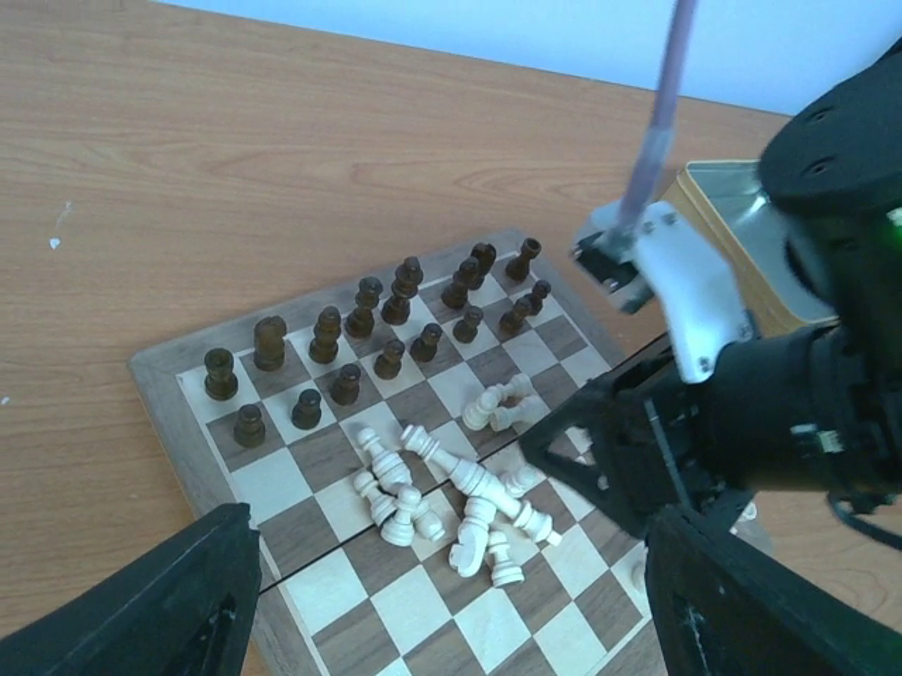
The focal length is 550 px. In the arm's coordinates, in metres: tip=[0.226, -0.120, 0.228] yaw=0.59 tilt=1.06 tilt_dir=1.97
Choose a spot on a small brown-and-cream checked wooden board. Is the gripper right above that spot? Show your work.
Small brown-and-cream checked wooden board: at (355, 604)
Going straight down, the gripper lands at: (322, 644)
Error right in the image ≈ 0.014 m
Error up in the image ≈ 0.017 m
Image right, in the arm's axes = (cos(yaw), sin(yaw)) = (cos(0.59), sin(0.59)) = (0.831, 0.556)
Image up, in the arm's axes = (-sin(yaw), cos(yaw)) = (-0.556, 0.831)
Move = error right × image right + error up × image up = 0.014 × (0.831, 0.556) + 0.017 × (-0.556, 0.831) = (0.002, 0.022) m
New position = tip + move = (0.226, -0.120) + (0.002, 0.022) = (0.228, -0.098) m
Distance to move = √(0.002² + 0.022²) = 0.022 m
Lined up (within 0.02 m)? 0.022 ≥ 0.02, so no
